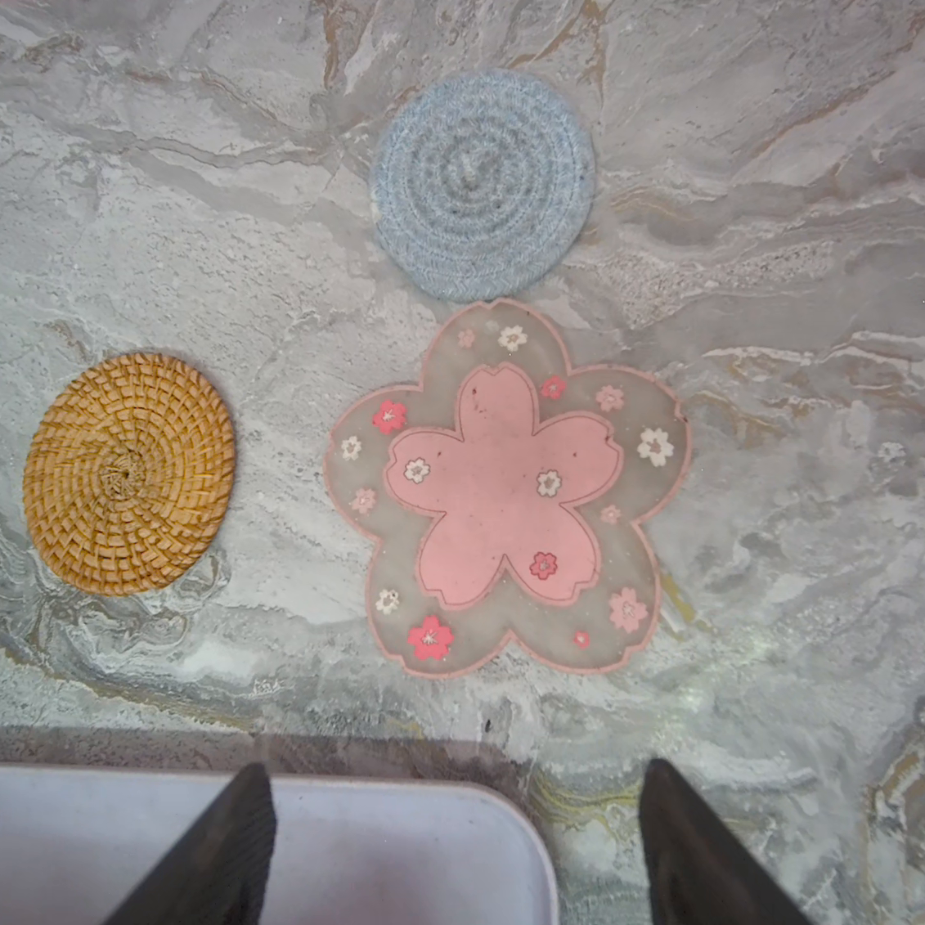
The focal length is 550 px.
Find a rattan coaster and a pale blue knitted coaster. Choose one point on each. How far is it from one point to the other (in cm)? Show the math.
Rattan coaster: pixel (128, 475), depth ≈ 25.9 cm
Pale blue knitted coaster: pixel (482, 172), depth ≈ 26.0 cm
Gap in the image plane ≈ 21.3 cm
Depth gap = 26.0 - 25.9 = 0.1 cm
Distance = √(gap in the image plane² + depth gap²) = √(21.3² + 0.1²) = 21.3 cm
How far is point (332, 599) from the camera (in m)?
0.238
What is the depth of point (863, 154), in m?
0.237
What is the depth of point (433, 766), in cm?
22.1
